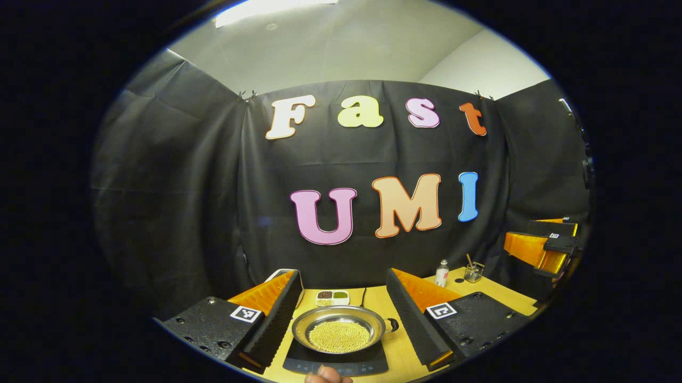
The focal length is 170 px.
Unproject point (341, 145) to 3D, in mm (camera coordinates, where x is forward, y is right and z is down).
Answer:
(768, 2, -260)

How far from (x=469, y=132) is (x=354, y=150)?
0.677m

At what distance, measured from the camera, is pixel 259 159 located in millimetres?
819

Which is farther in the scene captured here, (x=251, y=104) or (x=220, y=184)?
(x=251, y=104)

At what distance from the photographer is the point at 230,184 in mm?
761

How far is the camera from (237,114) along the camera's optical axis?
79.7 cm

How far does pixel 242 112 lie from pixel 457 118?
1295 millimetres

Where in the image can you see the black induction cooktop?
(335, 364)

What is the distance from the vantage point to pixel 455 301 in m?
0.060

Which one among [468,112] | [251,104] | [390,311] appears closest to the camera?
[390,311]

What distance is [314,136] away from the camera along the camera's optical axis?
786 mm

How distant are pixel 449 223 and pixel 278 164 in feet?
3.000

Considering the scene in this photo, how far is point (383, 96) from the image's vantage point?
753 mm

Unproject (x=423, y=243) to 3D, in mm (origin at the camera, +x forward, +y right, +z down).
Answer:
(720, 397, 269)

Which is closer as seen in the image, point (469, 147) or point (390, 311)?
point (390, 311)

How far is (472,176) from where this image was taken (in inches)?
27.01

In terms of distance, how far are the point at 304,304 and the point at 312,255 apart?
285 mm

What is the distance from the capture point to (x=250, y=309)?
65 millimetres
